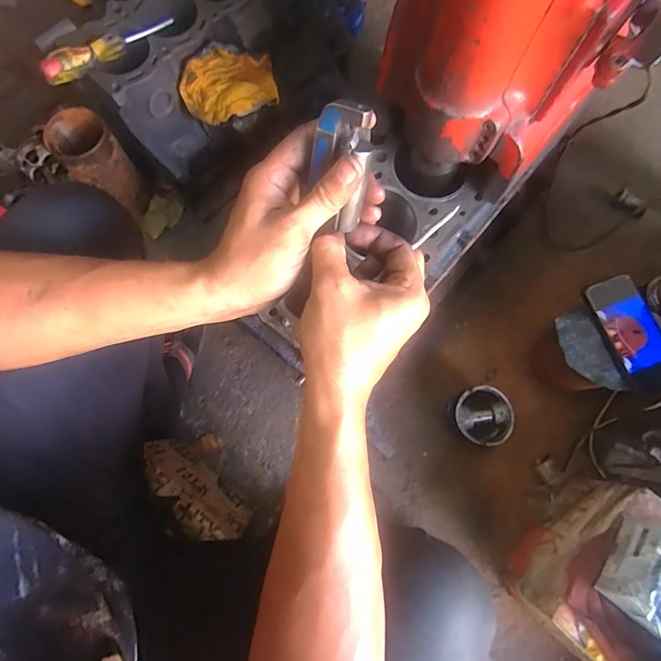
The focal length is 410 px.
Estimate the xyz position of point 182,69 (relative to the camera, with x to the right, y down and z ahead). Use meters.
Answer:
(-0.226, -0.399, 0.625)

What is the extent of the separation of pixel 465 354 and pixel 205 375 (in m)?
0.487

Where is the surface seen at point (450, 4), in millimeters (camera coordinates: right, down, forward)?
(91, -246, 310)

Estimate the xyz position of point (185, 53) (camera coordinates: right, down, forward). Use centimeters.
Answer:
(-21.9, -41.7, 61.8)

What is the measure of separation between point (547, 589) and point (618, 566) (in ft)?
0.339

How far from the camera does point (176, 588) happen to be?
40.8 centimetres

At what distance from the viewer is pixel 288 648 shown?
239 millimetres

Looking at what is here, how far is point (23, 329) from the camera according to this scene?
0.926 feet

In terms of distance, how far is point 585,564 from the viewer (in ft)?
1.749

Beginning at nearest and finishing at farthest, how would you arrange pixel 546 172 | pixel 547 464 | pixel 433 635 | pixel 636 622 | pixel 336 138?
pixel 336 138 → pixel 433 635 → pixel 636 622 → pixel 547 464 → pixel 546 172

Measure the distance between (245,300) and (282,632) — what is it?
0.670 feet

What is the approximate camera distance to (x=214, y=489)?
64.4cm

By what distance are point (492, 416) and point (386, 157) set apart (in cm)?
44.6

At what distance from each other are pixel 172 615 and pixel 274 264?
0.357 m

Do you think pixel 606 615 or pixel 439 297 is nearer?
pixel 606 615

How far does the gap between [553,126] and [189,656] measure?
0.647m

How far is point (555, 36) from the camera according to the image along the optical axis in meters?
0.322

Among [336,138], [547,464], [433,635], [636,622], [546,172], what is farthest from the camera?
[546,172]

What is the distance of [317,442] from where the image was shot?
26.2cm

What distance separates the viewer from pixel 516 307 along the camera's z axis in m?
0.771

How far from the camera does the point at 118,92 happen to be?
587 millimetres

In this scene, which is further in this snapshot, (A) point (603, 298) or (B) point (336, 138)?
(A) point (603, 298)

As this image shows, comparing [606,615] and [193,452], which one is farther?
[193,452]
